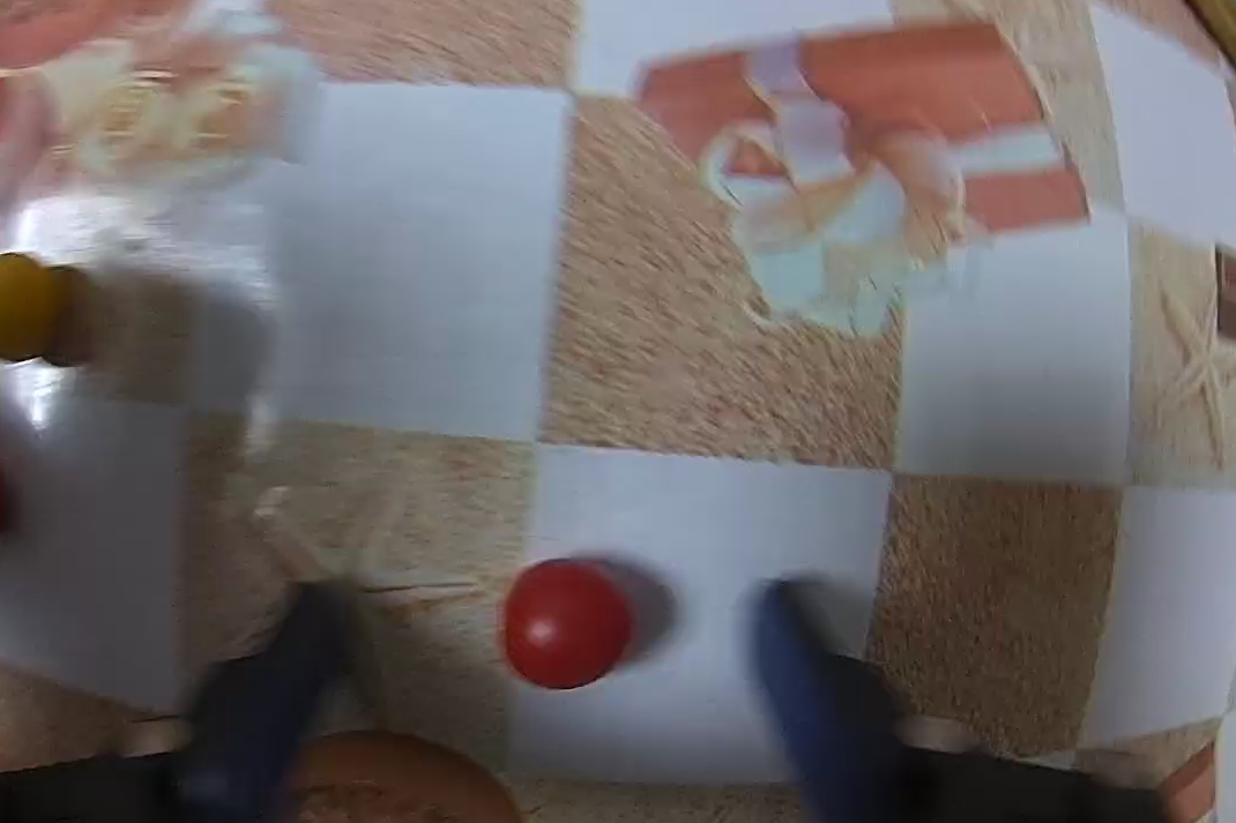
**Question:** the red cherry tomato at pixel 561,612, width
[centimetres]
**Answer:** 2.0 centimetres

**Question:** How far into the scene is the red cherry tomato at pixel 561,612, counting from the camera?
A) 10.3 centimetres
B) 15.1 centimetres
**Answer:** A)

